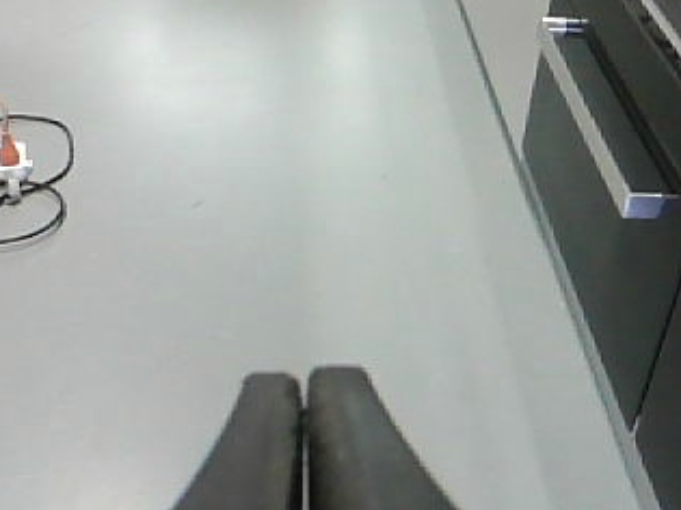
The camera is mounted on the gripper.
Find a long metal handle and give the pixel. If something is missing from the image, reply absent. (593, 124)
Could you figure out which of the spot at pixel (318, 465) and the grey floor at (264, 113) is farther away? Use a full sentence. If something is missing from the image, reply absent. Comparing how far the spot at pixel (318, 465) and the grey floor at (264, 113) are from the camera, the farther is the grey floor at (264, 113).
How long would a straight line from the spot at pixel (366, 202) to the spot at pixel (435, 109) be? Use a full sentence. The spot at pixel (366, 202) and the spot at pixel (435, 109) are 37 cm apart.
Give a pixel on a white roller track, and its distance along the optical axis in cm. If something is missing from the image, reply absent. absent
